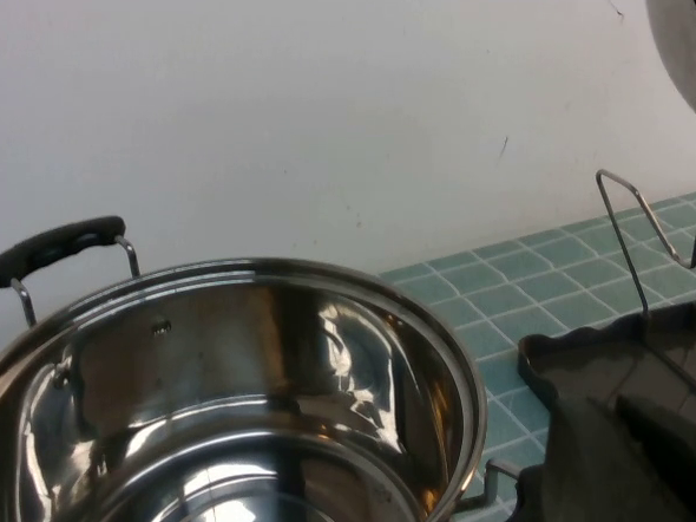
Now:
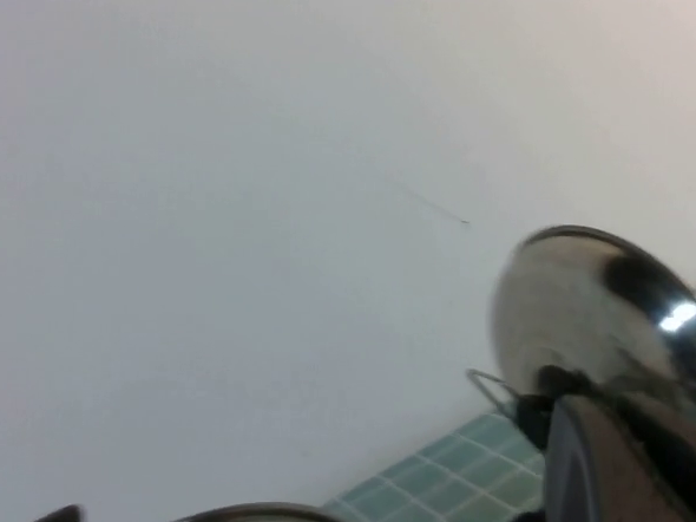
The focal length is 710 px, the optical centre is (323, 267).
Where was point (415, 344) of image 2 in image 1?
[504, 136]
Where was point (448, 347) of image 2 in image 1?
[537, 149]
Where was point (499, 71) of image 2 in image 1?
out of view
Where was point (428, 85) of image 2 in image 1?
out of view
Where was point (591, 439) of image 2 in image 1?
on the gripper
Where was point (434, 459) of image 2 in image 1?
[489, 262]
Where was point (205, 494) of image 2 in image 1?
[249, 240]
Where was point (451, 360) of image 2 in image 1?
[535, 164]
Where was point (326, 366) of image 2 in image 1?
[403, 138]
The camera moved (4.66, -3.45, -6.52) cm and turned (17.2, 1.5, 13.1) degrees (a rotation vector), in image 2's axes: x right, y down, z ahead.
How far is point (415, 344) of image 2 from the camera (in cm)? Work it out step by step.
In image 1: (504, 136)
Lens distortion: small
With the camera's turn undone = (504, 136) rotated by (-17.2, -1.5, -13.1) degrees = (472, 315)
Shift in x = 472 - 415 = 57 px
Pixels from centre = 472 - 323 = 149 px
Depth = (focal length * move right - pixels from centre * move ahead) / shift = (710 * 4.66 - 149 * (-6.52)) / 57 = (3308.6 - (-971.48)) / 57 = 4280.08 / 57 = 75.1 cm
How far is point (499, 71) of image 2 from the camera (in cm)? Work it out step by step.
In image 1: out of view, so can't triangulate
Depth by eye ≈ 76.3 cm
